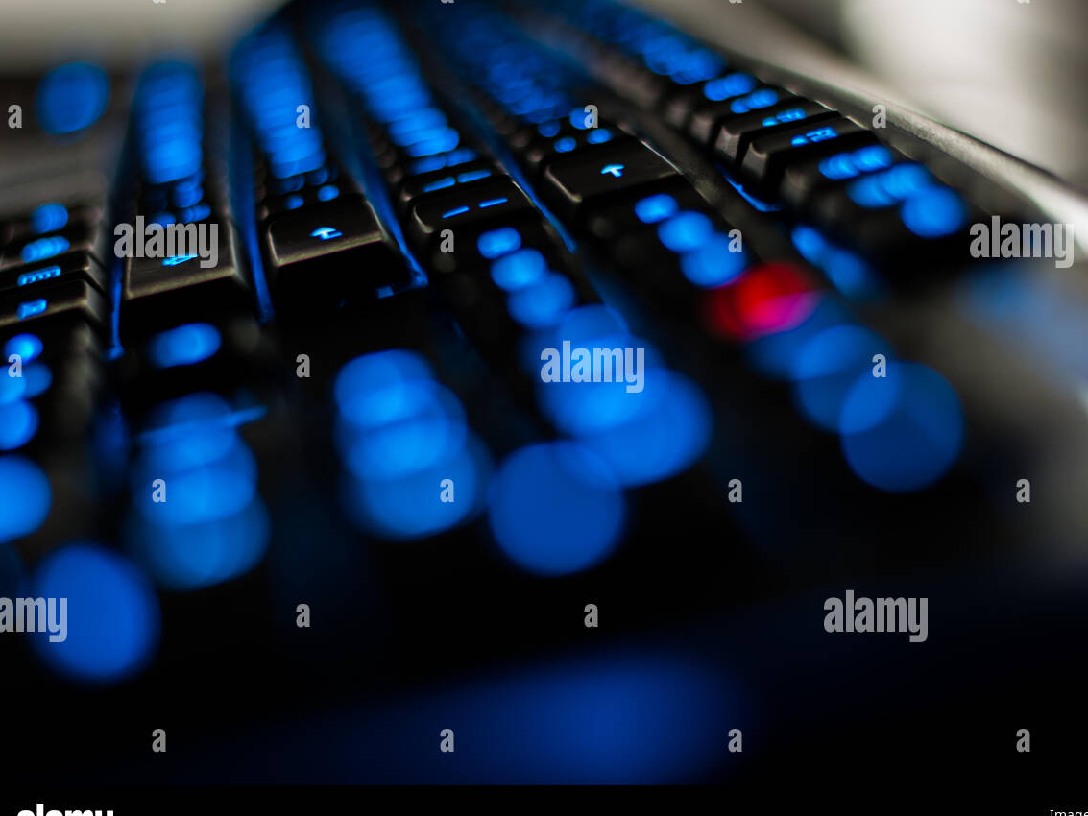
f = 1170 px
**Question:** how wide the black key located at [329, 255] is?
**Answer:** 17 millimetres.

